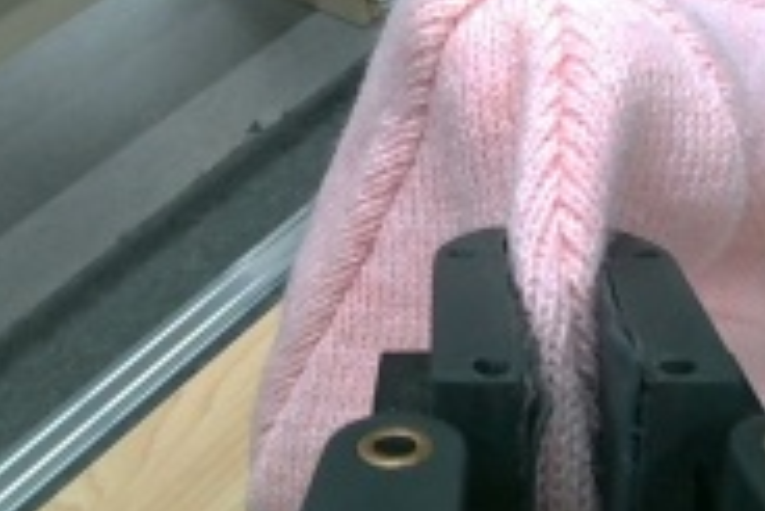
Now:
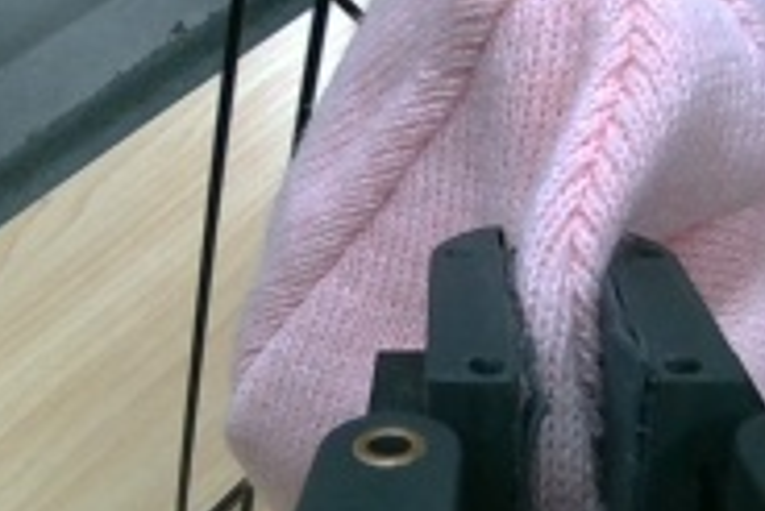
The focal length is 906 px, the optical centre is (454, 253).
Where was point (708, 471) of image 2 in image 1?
on the gripper
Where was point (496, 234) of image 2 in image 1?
moved
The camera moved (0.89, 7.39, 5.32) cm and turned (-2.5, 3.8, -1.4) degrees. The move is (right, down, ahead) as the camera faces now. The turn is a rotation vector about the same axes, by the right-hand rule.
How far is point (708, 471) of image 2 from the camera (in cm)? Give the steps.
In image 1: it moves with the camera, so can't triangulate
Estimated depth ≈ 7.8 cm
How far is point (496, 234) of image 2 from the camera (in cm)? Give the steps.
In image 1: it moved, so can't triangulate
Estimated depth ≈ 11.2 cm
